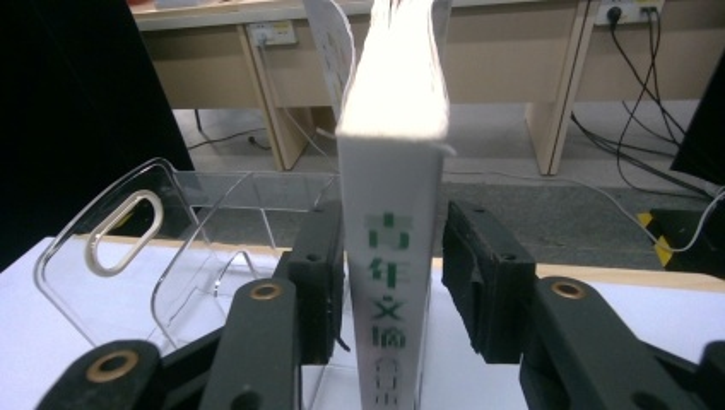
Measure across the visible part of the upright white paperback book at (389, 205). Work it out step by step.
True span ≈ 1.5 cm
Endpoints: (342, 205), (438, 205)
Span in pixels = 438 - 342 = 96 px
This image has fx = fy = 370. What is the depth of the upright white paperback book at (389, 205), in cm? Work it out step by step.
Depth = focal length * true span / span in pixels = 370 * 1.5 / 96 = 5.8 cm
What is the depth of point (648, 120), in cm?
173.3
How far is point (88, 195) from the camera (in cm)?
143.7
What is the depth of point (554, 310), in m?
0.062
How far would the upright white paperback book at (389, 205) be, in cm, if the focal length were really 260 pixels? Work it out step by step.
Depth = focal length * true span / span in pixels = 260 * 1.5 / 96 = 4.1 cm
